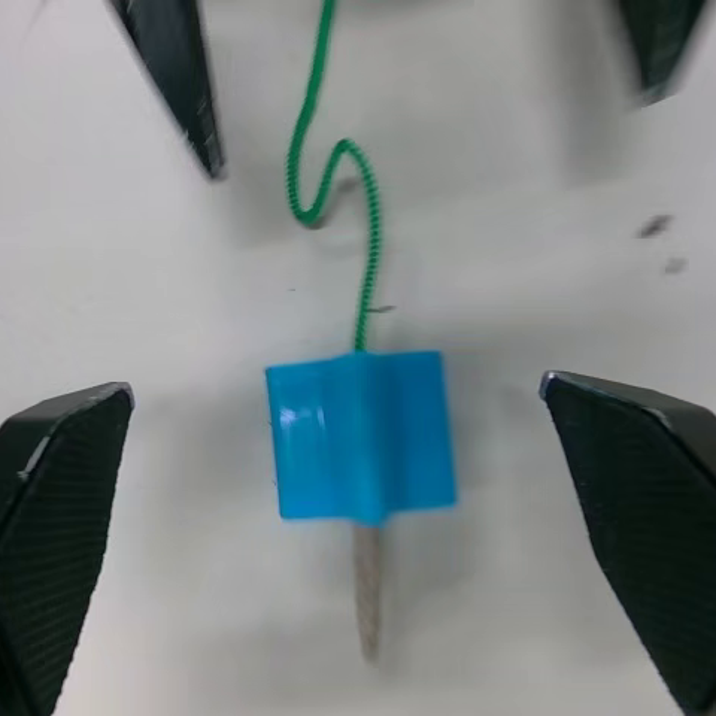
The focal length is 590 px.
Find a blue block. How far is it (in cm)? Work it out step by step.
Location: (358, 418)
Edge pixels: (275, 448), (450, 430)
Apparent size = sqrt((450 - 275)**2 + (448 - 430)**2) = 176 px
Physical size ~ 3.3 cm
Distance from the camera = focal length * physical size / apparent size = 590 * 3.3 / 176 = 11.1 cm
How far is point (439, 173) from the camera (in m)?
0.13
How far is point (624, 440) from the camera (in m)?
0.08
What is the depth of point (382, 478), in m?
0.10
